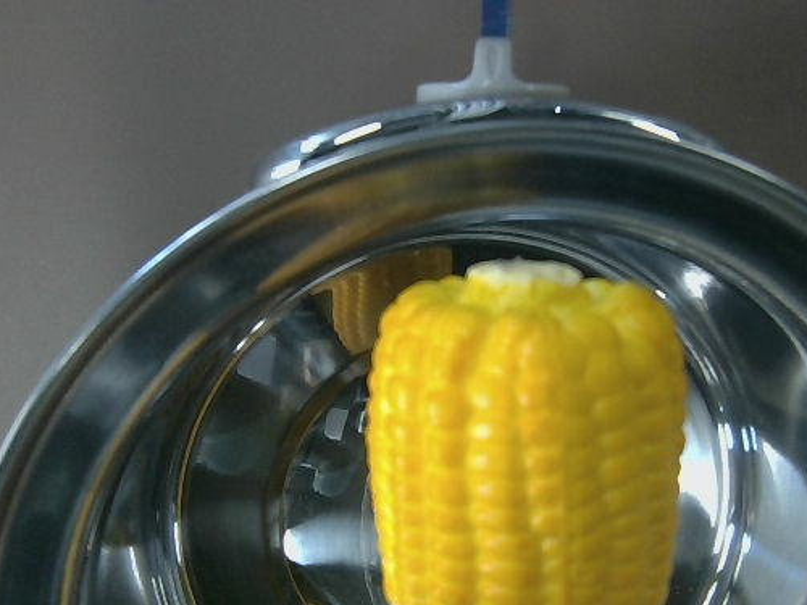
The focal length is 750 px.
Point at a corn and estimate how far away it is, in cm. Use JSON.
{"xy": [526, 383], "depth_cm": 10.4}
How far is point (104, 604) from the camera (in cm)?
17.8
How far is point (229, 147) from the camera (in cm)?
26.4
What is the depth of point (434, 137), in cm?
14.7
